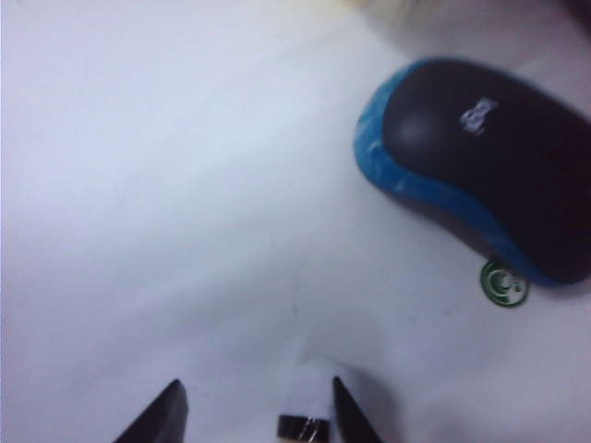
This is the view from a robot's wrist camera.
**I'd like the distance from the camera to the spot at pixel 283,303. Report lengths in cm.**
15.0

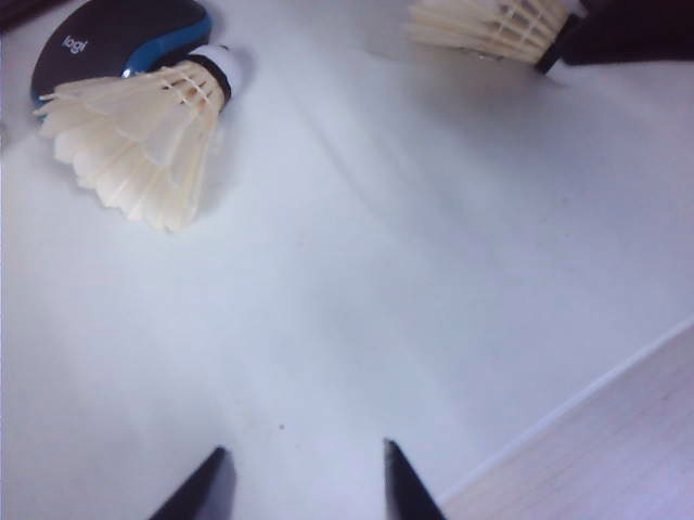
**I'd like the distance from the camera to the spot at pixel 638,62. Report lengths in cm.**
17.7

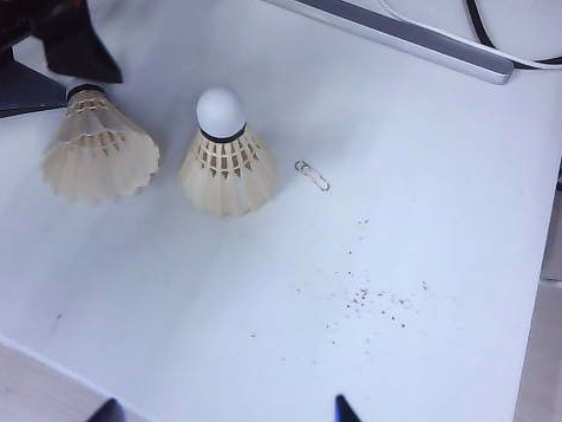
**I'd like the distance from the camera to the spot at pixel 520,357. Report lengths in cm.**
31.0

